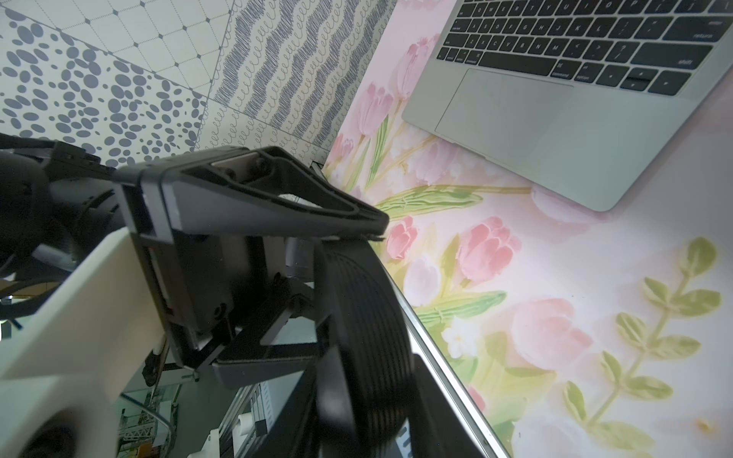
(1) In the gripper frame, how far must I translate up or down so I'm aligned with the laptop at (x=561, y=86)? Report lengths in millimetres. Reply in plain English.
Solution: Should be 88 millimetres up.
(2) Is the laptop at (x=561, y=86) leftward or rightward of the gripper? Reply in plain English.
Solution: right
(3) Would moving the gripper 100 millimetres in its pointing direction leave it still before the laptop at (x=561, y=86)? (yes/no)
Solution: Yes
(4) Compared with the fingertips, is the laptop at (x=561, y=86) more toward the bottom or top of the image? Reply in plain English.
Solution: The laptop at (x=561, y=86) is nearer the top of the image than the fingertips.
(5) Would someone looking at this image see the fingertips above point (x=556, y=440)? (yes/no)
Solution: Yes.
